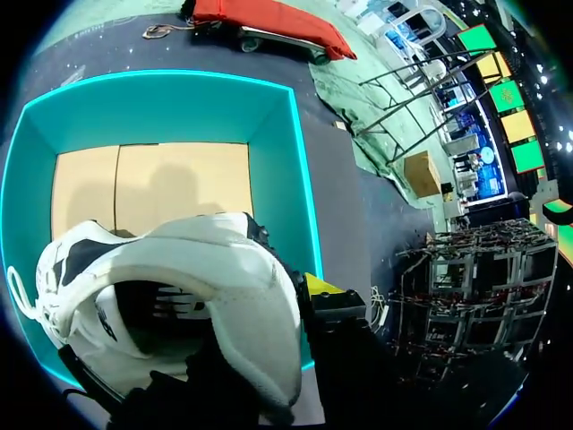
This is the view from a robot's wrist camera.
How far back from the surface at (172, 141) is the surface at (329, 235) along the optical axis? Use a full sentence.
The difference in camera distance, the surface at (329, 235) minus the surface at (172, 141), is 13.8 centimeters.
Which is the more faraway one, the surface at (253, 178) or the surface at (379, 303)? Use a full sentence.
In terms of distance to the camera, between the surface at (253, 178) and the surface at (379, 303) the larger belongs to the surface at (379, 303).
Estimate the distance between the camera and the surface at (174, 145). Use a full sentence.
Relative to the camera, the surface at (174, 145) sits at a depth of 23.1 centimeters.
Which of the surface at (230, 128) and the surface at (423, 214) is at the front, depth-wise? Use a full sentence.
Of the surface at (230, 128) and the surface at (423, 214), the shallower in depth is the surface at (230, 128).
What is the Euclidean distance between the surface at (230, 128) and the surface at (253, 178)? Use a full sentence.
Measured point to point, the surface at (230, 128) and the surface at (253, 178) are 8.1 centimeters apart.
